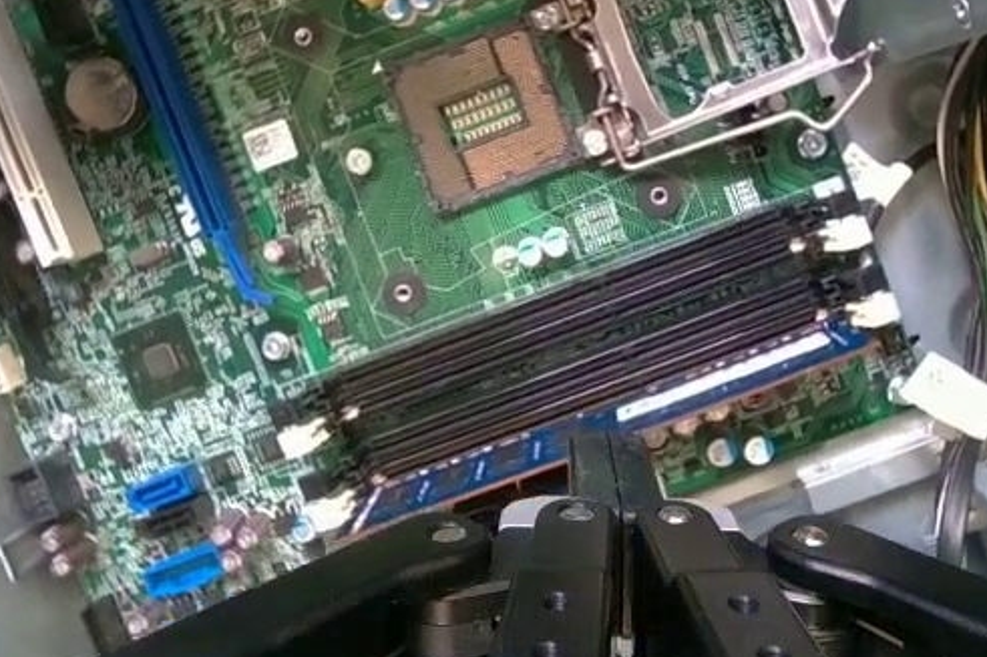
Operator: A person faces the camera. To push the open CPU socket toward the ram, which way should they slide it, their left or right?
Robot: left
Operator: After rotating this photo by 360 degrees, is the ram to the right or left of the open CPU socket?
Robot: right
